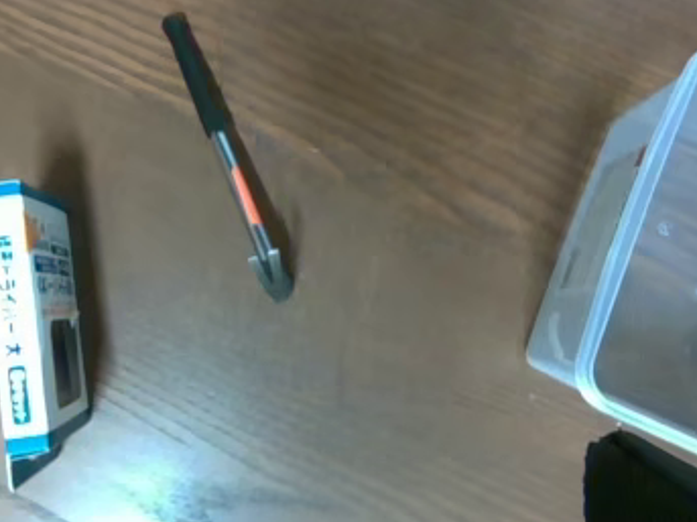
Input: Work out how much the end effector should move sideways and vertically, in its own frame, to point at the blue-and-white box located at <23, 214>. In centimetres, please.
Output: 11.6 centimetres left and 6.2 centimetres down
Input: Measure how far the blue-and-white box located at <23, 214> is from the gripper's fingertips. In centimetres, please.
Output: 26.0 centimetres
